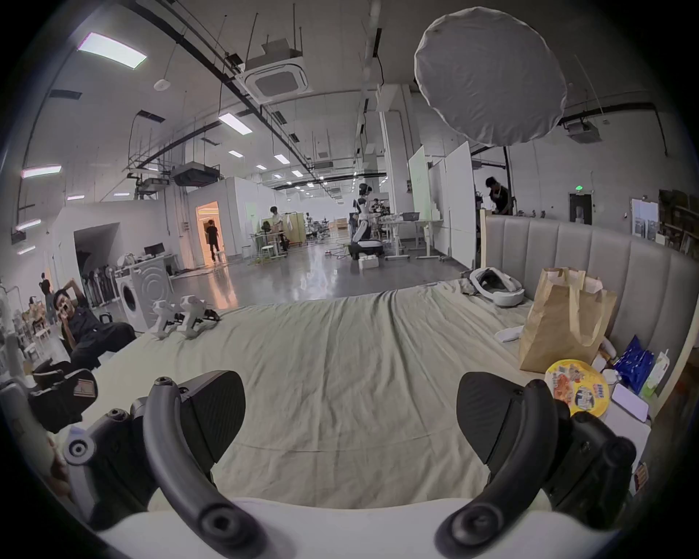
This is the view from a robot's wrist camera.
Is it the spot at pixel <360, 195> or the spot at pixel <392, 186> that's closer to the camera?
The spot at pixel <360, 195>.
Is it the spot at pixel <245, 233> or the spot at pixel <391, 440> that's closer to the camera?
The spot at pixel <391, 440>.
Is it the spot at pixel <209, 281> or the spot at pixel <490, 317> that's closer to the camera?
The spot at pixel <490, 317>.
Tell me how far into the scene the spot at pixel <413, 196> sits, measured from the camera. Measure in feet.
~13.8 ft.
In the actual world, the spot at pixel <413, 196> is how far from the spot at pixel <209, 281>? Measure in feet.
~16.6 ft.
